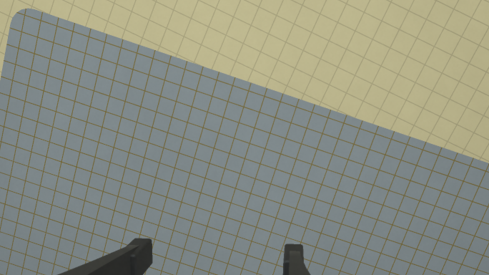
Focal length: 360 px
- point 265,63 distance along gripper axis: 0.050 m
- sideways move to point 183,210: 0.029 m to the left
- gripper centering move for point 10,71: 0.112 m to the left; 0.068 m up
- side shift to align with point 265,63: 0.014 m to the right
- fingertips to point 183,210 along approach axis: 0.052 m
